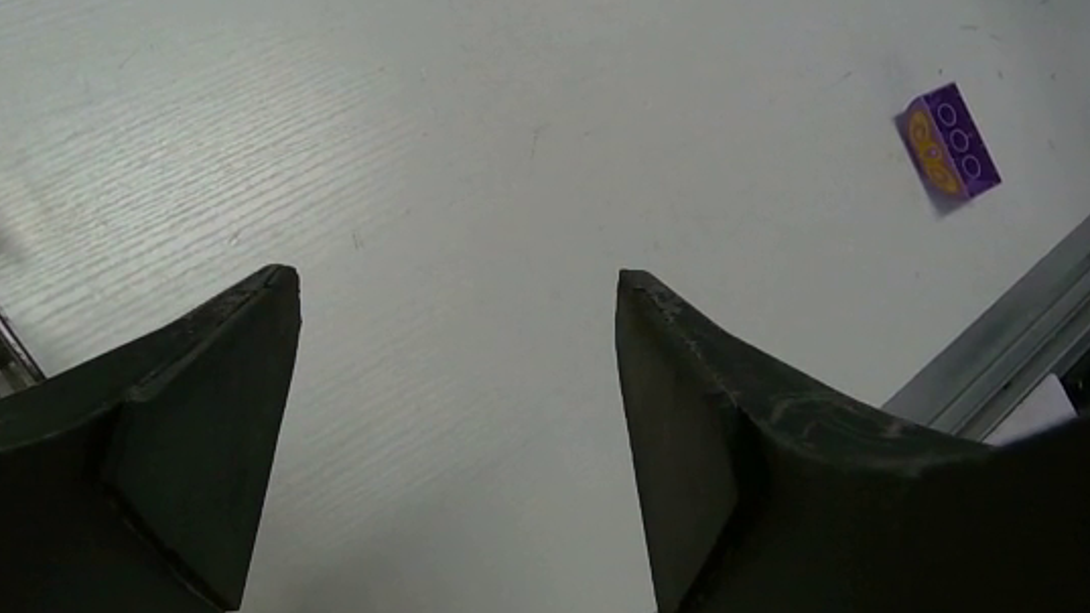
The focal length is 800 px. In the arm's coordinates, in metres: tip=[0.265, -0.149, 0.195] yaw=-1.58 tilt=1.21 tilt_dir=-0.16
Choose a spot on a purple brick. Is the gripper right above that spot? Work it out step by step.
Purple brick: at (940, 134)
Where the gripper would land: (302, 368)
Gap right in the picture ≈ 0.334 m
Gap up in the picture ≈ 0.134 m
Picture right, in the arm's axes = (cos(yaw), sin(yaw)) = (cos(-1.58), sin(-1.58)) = (-0.009, -1.000)
Picture up, in the arm's axes = (-sin(yaw), cos(yaw)) = (1.000, -0.009)
Move = gap right * picture right + gap up * picture up = 0.334 * (-0.009, -1.000) + 0.134 * (1.000, -0.009) = (0.131, -0.335) m
Goal = tip + move = (0.265, -0.149) + (0.131, -0.335) = (0.396, -0.484) m
Distance to move = sqrt(0.131^2 + (-0.335)^2) = 0.360 m
Lined up (within 0.02 m)? 0.360 >= 0.02, so no
